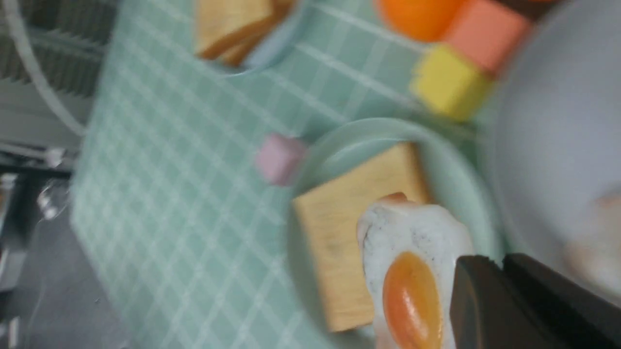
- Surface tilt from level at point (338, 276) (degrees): 7
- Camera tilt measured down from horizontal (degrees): 47
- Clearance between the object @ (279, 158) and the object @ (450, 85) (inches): 4.9
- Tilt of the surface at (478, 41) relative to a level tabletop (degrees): 6
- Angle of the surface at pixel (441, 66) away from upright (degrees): 89
